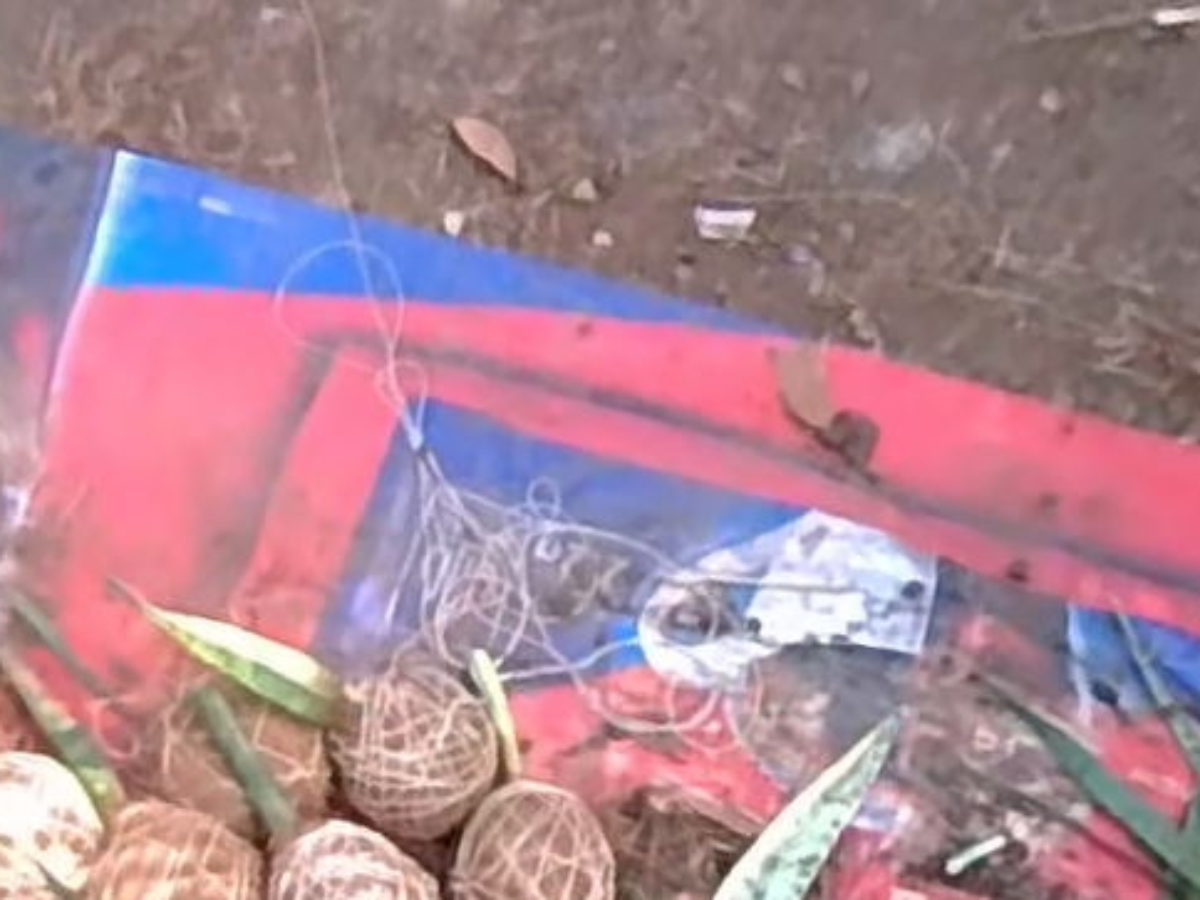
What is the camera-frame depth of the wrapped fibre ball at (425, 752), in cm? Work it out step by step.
Edge pixels: (414, 658), (414, 846)
Physical size across the line of sight ~ 8.0 cm
Apparent size = 846 - 658 = 188 px
Focal length ~ 1650 px
Distance = focal length * physical size / apparent size = 1650 * 8.0 / 188 = 70.2 cm
